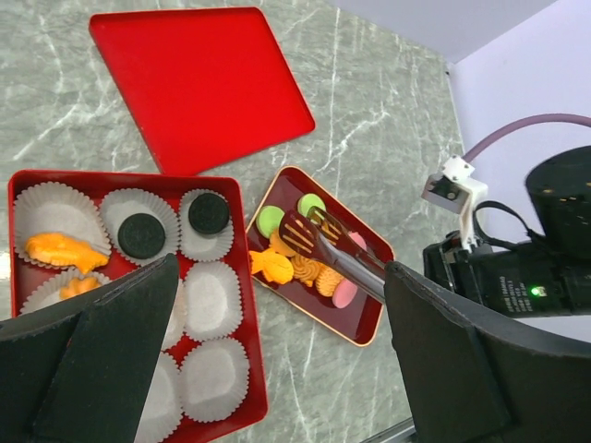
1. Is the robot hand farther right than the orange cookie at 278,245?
Yep.
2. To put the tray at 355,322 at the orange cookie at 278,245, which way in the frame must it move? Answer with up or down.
up
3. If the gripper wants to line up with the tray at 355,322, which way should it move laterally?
right
